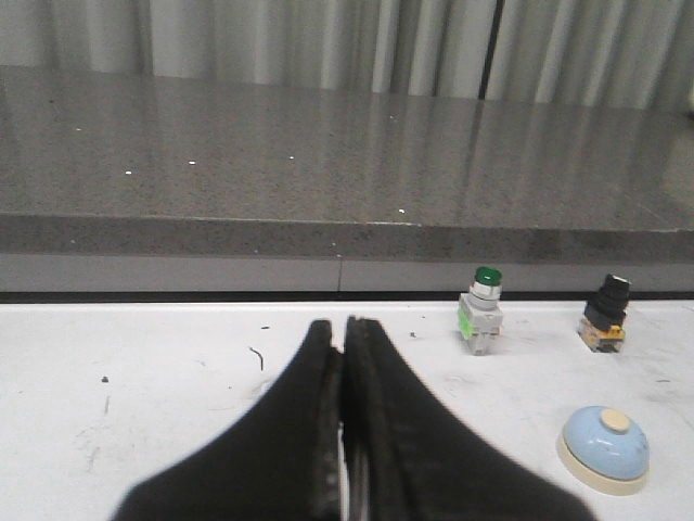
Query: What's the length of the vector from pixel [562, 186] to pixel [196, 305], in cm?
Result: 47.7 centimetres
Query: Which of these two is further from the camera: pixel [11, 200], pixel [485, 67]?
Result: pixel [485, 67]
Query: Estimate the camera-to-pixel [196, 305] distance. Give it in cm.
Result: 54.4 centimetres
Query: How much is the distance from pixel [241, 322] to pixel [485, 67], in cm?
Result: 89.6 centimetres
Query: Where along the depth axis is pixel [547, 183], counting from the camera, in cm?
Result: 69.7 centimetres
